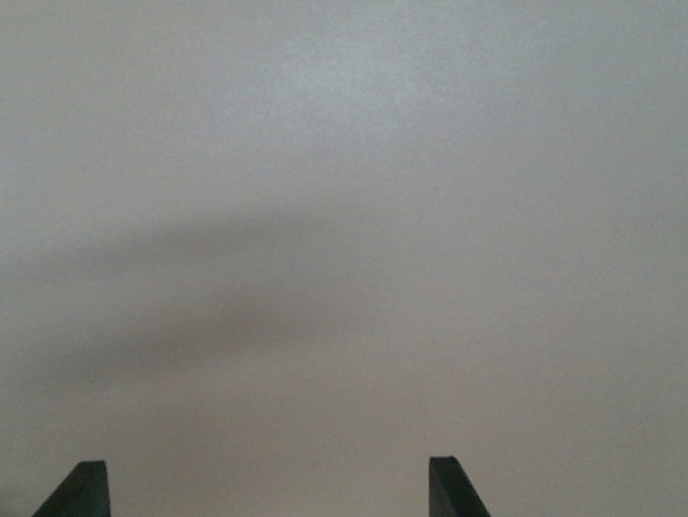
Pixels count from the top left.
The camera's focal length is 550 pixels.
the surface at (476, 435) to the surface at (394, 3) dist (millimetres) = 464
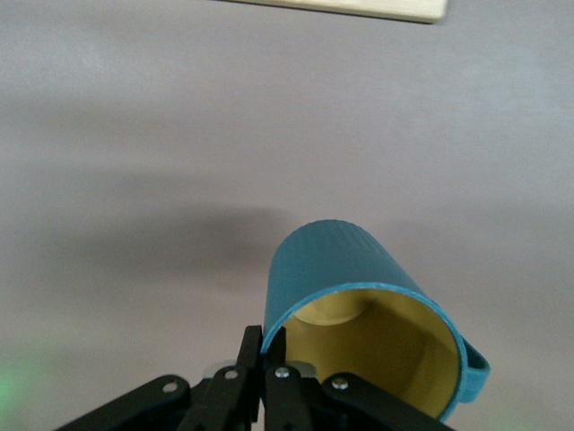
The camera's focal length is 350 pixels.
the surface at (540, 28) to the surface at (292, 302) dist (millimetres) = 397
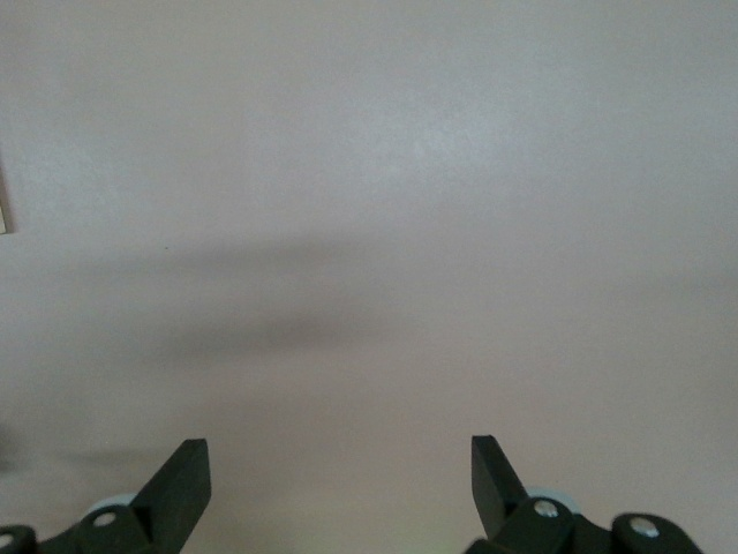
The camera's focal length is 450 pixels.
the surface at (685, 176) to the surface at (329, 84) dist (millimetres) = 434
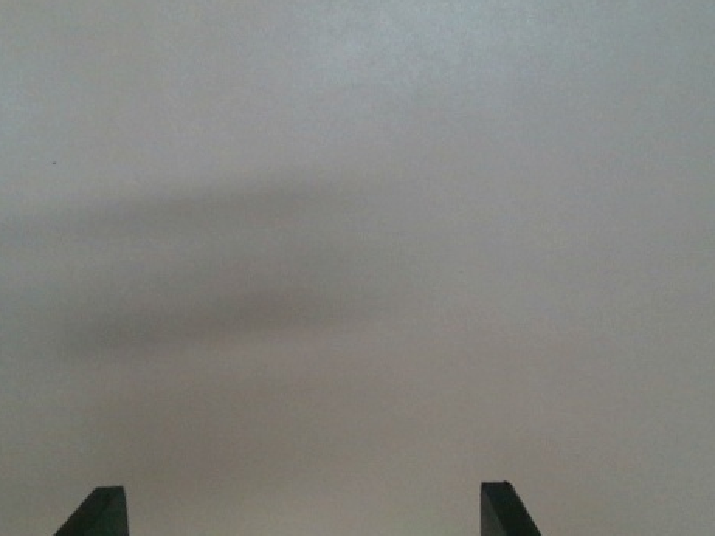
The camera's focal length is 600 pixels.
the surface at (182, 194) to the surface at (523, 101) dist (millimetres) = 319
